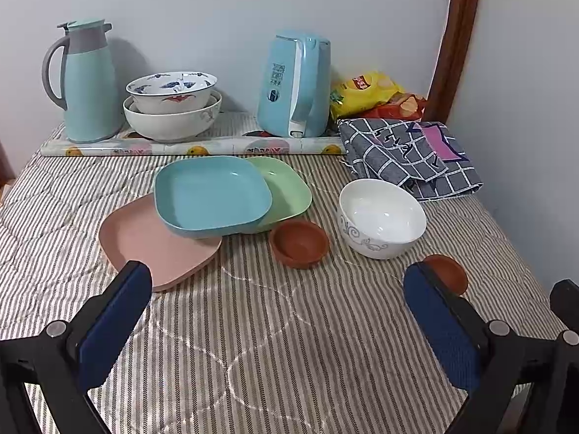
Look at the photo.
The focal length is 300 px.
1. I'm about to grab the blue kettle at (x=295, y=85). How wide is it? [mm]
I'd put it at 131 mm.
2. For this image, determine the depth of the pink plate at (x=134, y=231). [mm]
362 mm, roughly.
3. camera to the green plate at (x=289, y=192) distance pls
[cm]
45.8 cm, roughly.
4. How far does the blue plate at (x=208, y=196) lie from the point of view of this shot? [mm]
393 mm.
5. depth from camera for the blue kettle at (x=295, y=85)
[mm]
It's about 521 mm away.
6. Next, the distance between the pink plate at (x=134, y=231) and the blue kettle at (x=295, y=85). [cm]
The distance is about 35.9 cm.
